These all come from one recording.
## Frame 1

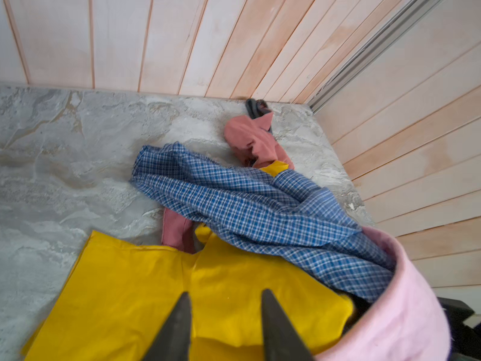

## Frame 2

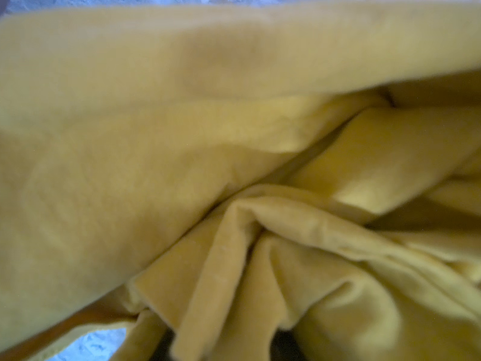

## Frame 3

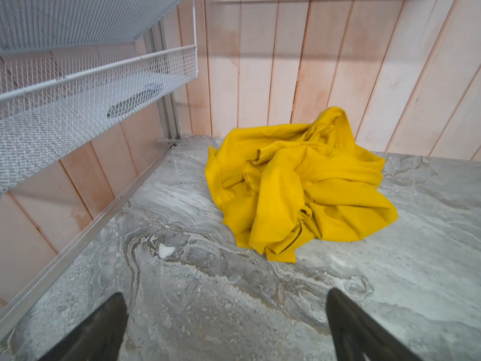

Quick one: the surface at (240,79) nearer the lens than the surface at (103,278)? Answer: No
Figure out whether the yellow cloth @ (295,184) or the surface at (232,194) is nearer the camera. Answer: yellow cloth @ (295,184)
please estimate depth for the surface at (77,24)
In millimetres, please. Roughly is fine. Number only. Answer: 249
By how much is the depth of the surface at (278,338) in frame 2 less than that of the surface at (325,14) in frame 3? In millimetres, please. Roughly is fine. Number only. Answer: 298
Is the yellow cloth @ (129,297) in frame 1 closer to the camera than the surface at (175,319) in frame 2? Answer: No
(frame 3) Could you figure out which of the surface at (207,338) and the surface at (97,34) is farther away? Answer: surface at (97,34)
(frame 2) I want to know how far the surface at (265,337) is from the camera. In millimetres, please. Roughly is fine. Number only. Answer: 64
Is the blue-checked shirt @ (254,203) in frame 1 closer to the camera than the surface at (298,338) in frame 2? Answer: No
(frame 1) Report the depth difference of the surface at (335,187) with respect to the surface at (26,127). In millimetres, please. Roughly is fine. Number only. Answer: 323
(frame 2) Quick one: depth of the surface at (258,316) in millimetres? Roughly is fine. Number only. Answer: 67
